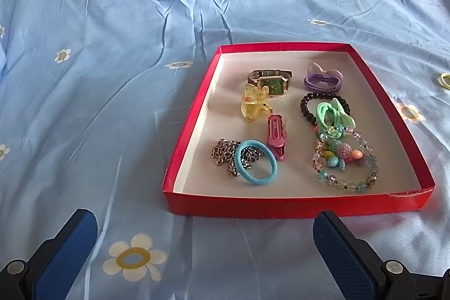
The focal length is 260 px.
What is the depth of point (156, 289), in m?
0.144
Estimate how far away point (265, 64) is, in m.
0.370
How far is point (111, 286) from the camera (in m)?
0.148
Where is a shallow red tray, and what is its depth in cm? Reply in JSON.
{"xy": [296, 200], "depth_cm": 16.0}
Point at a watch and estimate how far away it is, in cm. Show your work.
Position in the image: (269, 82)
Endpoints: (246, 81), (289, 84)
Span in the image = sqrt((289 - 246)^2 + (84 - 81)^2) = 43 px
Real span ≈ 5.4 cm
Distance from the camera = focal length * real span / span in the image = 260 * 5.4 / 43 = 32.7 cm
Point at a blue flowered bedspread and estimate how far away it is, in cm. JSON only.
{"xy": [70, 71], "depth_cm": 47.2}
